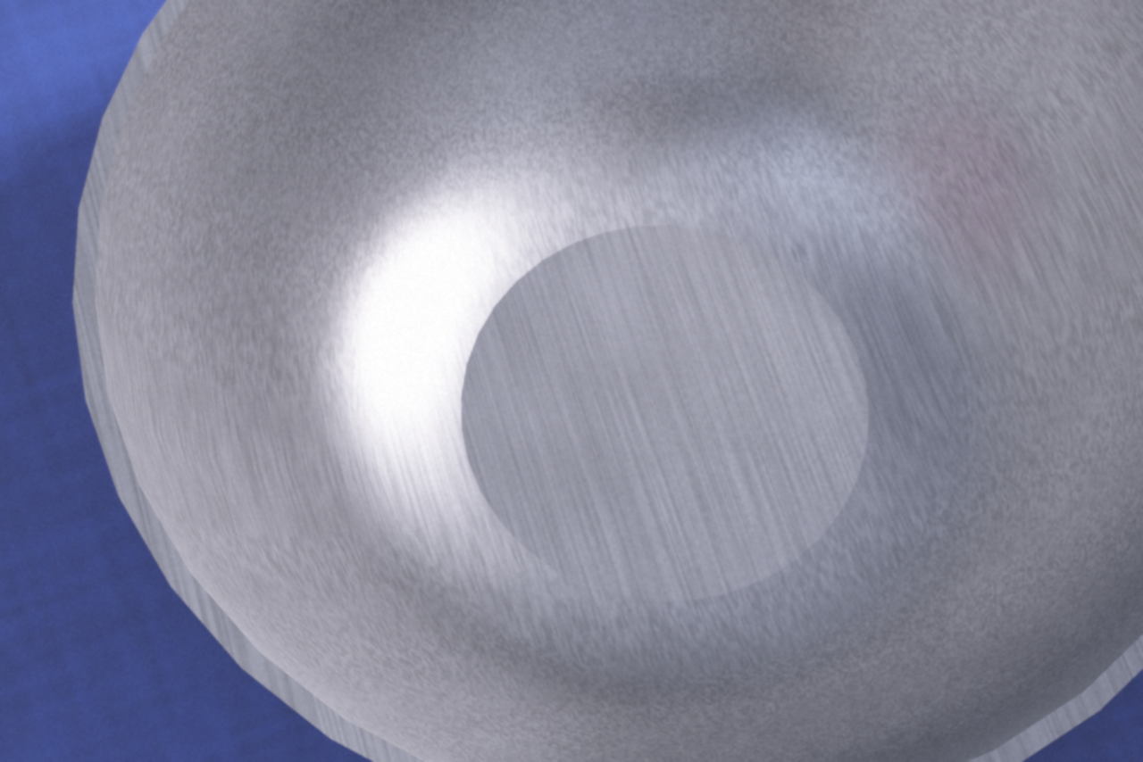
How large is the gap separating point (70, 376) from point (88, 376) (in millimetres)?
74

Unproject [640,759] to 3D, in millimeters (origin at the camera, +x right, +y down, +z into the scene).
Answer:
(10, 55, 304)

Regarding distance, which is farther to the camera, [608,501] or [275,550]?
[608,501]

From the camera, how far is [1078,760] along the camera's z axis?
12.90 inches

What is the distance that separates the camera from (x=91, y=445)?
0.348 m

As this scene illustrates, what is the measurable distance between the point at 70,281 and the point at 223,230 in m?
0.048

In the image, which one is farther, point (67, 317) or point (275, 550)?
point (67, 317)

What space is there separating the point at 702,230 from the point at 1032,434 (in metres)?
0.068

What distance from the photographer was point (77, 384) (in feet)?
1.158

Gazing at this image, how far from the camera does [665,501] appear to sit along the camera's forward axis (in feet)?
1.117

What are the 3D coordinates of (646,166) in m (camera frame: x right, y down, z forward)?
(0.013, -0.037, 0.363)

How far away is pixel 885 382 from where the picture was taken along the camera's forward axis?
1.142 ft

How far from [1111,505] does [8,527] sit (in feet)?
0.576

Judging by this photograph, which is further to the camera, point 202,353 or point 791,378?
point 791,378

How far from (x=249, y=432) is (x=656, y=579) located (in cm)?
6.9

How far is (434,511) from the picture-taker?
1.107ft

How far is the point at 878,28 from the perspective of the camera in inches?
13.72

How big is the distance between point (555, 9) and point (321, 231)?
0.182ft

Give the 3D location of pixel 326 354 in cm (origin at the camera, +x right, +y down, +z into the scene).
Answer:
(-4.0, -0.4, 34.0)

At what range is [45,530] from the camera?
0.343m

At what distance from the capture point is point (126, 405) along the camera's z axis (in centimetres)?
28.9
